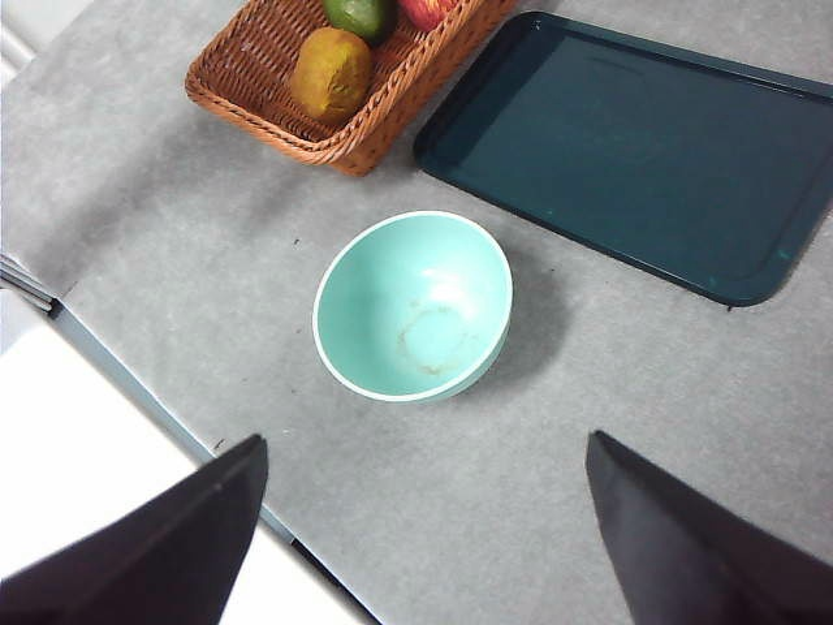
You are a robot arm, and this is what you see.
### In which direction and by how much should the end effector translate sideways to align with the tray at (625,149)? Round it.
Should be 5 in to the right.

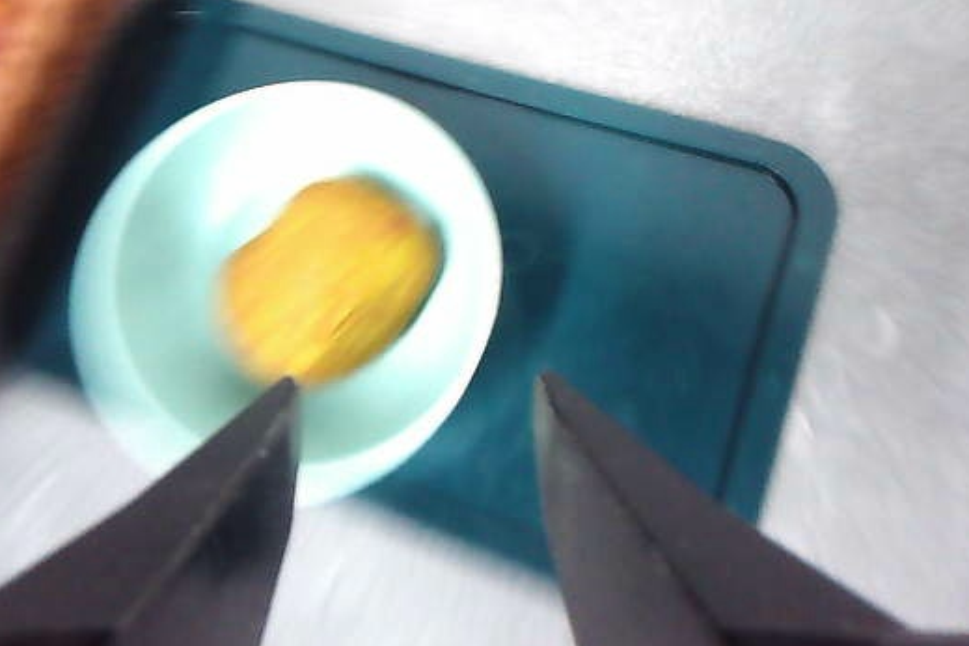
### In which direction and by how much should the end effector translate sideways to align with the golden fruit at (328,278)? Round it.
Should be 1 in to the left.

